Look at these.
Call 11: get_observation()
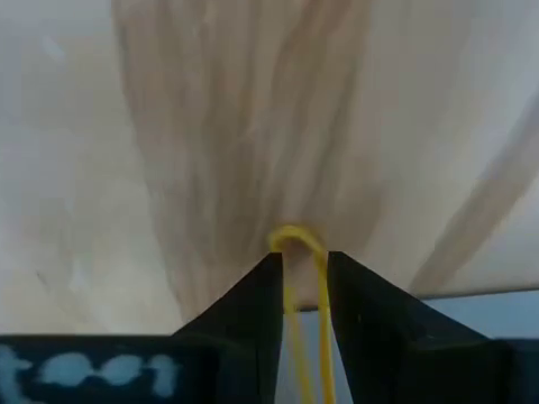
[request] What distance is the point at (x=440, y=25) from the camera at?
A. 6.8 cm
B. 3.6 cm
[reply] A
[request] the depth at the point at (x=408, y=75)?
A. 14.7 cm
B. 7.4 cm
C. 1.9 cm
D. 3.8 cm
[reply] B
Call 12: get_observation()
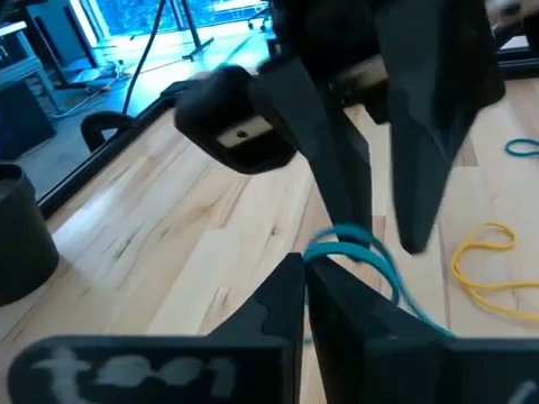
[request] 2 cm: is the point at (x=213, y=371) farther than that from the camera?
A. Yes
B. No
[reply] A
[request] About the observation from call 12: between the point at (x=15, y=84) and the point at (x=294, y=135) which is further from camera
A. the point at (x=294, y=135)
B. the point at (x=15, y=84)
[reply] B
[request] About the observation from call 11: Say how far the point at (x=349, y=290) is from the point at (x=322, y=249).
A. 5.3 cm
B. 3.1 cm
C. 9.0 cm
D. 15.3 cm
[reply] B
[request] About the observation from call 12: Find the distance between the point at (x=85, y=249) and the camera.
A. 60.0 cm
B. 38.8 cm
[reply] B
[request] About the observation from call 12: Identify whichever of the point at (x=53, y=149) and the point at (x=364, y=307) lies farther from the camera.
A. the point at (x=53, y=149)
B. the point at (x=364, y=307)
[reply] A
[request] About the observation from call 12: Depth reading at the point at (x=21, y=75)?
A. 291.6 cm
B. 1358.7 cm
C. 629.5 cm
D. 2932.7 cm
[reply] A
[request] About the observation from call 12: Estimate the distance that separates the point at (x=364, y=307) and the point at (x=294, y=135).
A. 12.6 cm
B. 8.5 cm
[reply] B
